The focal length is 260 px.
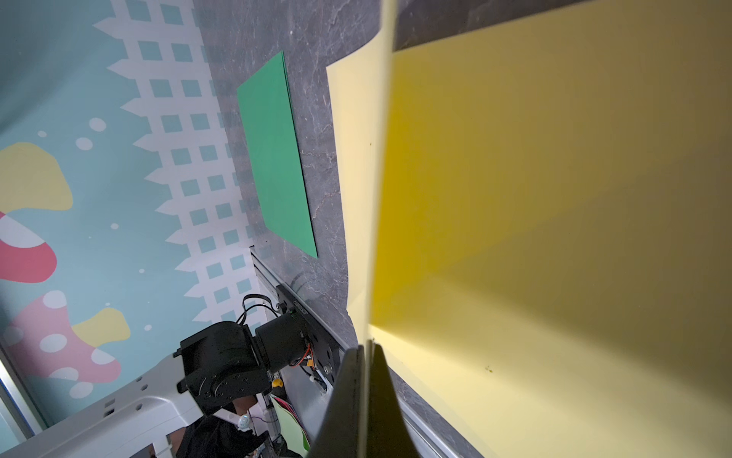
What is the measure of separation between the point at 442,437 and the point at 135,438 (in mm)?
306

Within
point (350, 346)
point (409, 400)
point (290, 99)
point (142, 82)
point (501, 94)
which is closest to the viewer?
point (501, 94)

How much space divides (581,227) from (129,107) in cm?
66.4

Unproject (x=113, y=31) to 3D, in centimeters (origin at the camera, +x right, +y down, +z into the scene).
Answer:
(-43.2, -31.2, 44.8)

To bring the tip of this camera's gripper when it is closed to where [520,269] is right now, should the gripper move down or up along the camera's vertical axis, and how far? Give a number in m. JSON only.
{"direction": "up", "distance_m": 0.032}

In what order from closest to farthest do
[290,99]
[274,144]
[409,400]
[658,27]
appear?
[658,27] → [409,400] → [290,99] → [274,144]

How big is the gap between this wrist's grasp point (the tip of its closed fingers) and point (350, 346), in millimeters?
195

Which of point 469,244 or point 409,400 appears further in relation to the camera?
point 409,400

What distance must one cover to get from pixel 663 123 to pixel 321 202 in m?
0.210

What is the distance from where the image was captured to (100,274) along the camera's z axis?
0.481m

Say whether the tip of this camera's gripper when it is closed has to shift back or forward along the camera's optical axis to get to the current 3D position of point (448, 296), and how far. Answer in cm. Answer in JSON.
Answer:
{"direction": "forward", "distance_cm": 4.6}

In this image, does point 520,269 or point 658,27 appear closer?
point 658,27

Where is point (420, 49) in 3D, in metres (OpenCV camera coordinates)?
(0.028, -0.074, 0.118)

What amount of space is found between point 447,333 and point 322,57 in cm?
19.0

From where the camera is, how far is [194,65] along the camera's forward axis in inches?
20.48

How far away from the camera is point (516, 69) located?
0.089 m

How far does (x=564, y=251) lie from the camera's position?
0.091m

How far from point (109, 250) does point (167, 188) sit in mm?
145

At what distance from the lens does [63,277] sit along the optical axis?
45.3cm

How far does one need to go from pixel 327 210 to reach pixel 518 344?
0.170m

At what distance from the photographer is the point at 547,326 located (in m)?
0.103

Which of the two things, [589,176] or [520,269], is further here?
[520,269]

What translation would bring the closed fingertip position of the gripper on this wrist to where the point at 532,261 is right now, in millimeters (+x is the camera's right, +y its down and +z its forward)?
(67, -36, 6)

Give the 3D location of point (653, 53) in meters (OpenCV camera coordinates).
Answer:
(0.074, -0.040, 0.065)

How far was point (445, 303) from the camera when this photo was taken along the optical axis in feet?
0.474

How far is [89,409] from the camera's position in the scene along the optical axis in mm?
256

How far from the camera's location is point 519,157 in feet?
0.313
